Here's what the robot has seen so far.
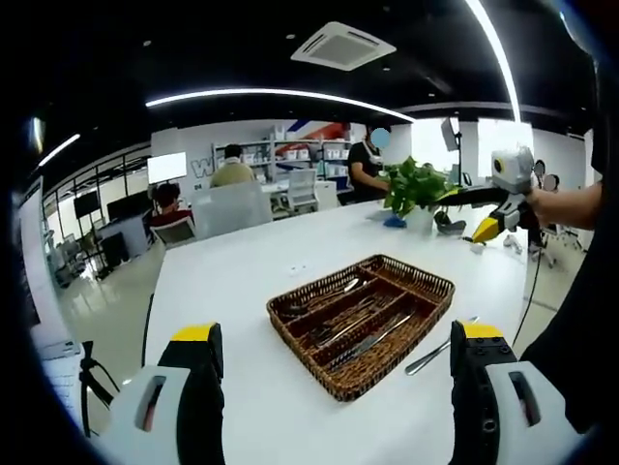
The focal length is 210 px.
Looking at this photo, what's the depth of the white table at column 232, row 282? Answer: about 0.56 m
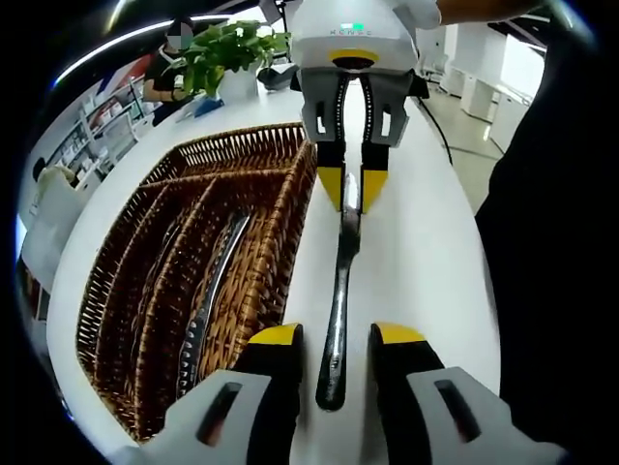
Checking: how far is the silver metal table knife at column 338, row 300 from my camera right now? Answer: about 0.15 m
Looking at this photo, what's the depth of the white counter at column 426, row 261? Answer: about 0.16 m
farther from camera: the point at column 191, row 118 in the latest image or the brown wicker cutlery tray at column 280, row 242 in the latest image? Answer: the point at column 191, row 118 in the latest image
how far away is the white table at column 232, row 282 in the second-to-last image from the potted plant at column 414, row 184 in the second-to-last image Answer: about 0.77 m
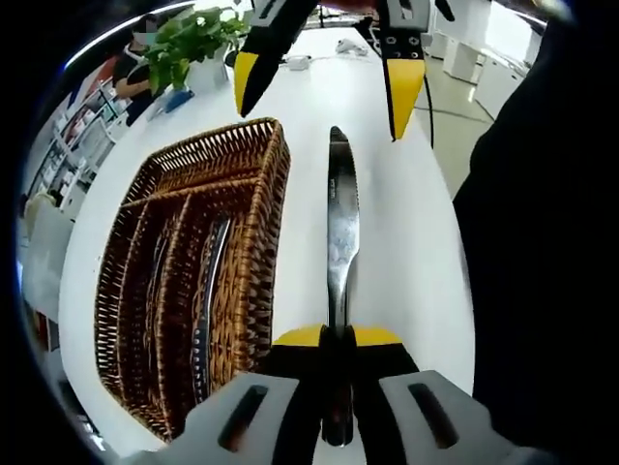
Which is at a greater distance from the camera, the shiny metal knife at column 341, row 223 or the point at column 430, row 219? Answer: the point at column 430, row 219
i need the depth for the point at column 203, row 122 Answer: about 0.32 m
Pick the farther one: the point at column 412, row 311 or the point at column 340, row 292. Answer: the point at column 412, row 311
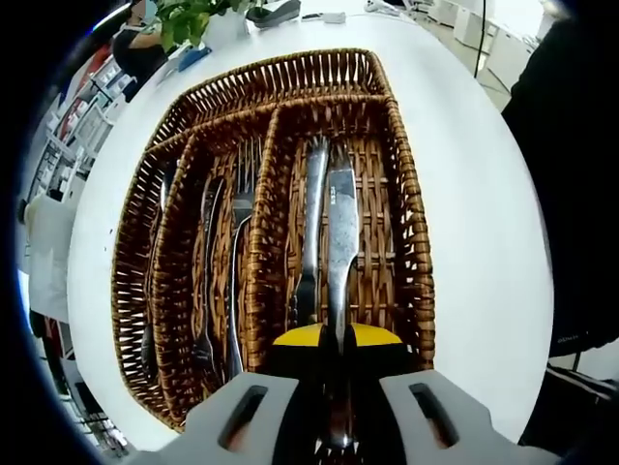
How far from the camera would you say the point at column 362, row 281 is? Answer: about 0.13 m
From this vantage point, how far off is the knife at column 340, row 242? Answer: about 0.13 m
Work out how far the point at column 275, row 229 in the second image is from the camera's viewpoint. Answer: about 0.13 m
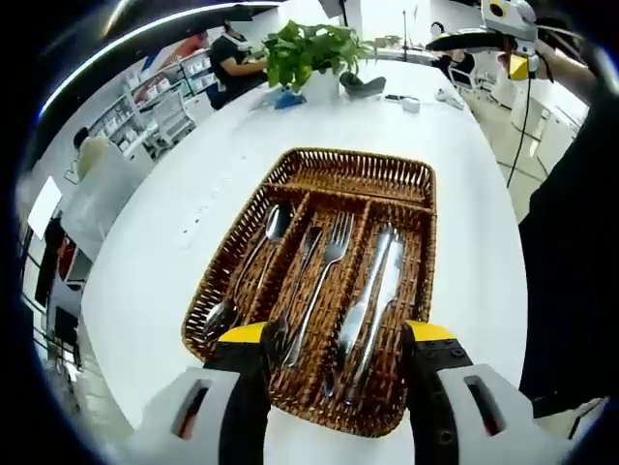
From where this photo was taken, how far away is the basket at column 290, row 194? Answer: about 0.29 m
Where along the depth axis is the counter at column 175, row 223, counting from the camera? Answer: about 0.36 m
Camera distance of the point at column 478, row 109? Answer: about 2.04 m
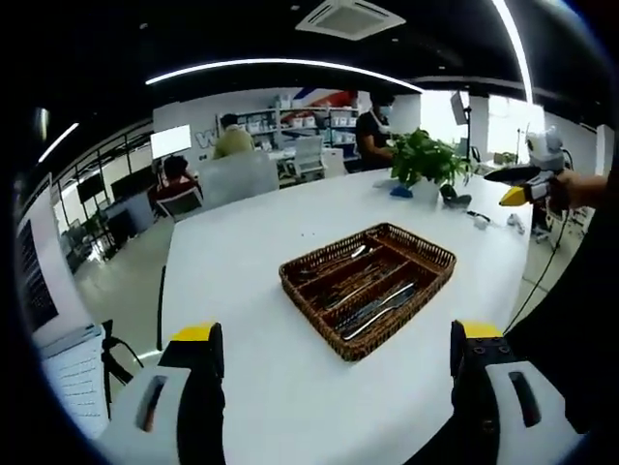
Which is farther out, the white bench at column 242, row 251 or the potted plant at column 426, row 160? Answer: the potted plant
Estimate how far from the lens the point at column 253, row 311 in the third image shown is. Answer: about 0.13 m
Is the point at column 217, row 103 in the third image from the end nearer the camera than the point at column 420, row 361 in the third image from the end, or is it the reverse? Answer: the point at column 420, row 361 in the third image from the end
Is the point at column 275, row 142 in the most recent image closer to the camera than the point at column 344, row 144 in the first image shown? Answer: yes
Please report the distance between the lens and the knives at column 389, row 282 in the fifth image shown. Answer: about 0.23 m
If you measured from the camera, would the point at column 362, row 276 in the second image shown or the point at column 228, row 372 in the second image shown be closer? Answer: the point at column 228, row 372 in the second image shown
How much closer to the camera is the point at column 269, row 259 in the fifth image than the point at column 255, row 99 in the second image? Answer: 0.23 m
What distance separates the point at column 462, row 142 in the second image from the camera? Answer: about 1.63 m
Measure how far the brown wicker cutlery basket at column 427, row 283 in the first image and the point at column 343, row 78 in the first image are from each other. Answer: about 4.27 m
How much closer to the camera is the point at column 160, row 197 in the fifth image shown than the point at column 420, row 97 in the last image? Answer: 3.95 m
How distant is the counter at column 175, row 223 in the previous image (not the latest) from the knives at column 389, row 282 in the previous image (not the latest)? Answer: about 0.45 m
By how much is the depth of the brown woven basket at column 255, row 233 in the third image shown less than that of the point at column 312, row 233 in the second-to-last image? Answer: 0.14 m
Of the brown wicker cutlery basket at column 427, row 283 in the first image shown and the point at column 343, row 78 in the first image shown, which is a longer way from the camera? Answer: the point at column 343, row 78 in the first image shown
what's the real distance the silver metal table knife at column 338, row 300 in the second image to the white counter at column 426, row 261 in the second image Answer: about 0.08 m
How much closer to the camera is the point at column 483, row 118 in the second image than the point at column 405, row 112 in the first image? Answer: 2.66 m
